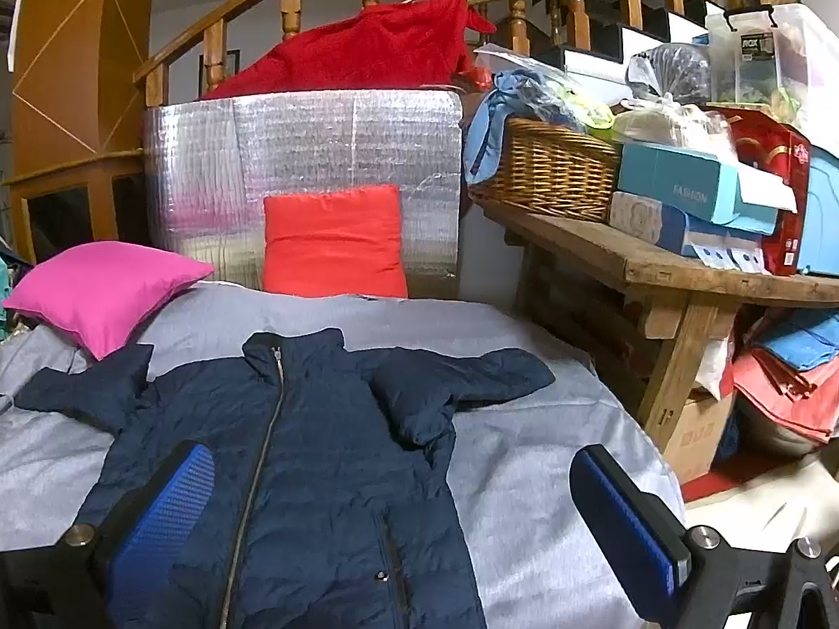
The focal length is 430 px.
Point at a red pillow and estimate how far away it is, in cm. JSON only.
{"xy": [337, 243], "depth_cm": 118.0}
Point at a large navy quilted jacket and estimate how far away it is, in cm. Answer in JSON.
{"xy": [317, 602], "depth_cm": 33.6}
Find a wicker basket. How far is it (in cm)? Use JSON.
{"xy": [554, 170], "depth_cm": 85.4}
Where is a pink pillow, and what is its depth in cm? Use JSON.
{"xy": [96, 290], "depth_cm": 73.9}
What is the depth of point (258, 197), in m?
1.256
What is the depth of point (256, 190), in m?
1.245
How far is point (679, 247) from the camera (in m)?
0.638
